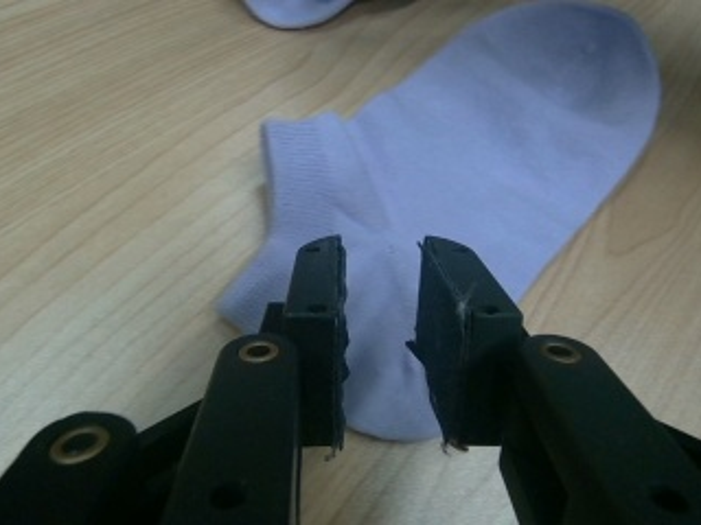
the point at (331, 370) → the point at (419, 127) length (cm) = 12
3D dist the point at (288, 274) to the point at (55, 101) (cm) = 10
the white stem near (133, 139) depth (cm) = No white stem in this image.
sock pixel = (485, 141)
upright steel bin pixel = No upright steel bin visible.
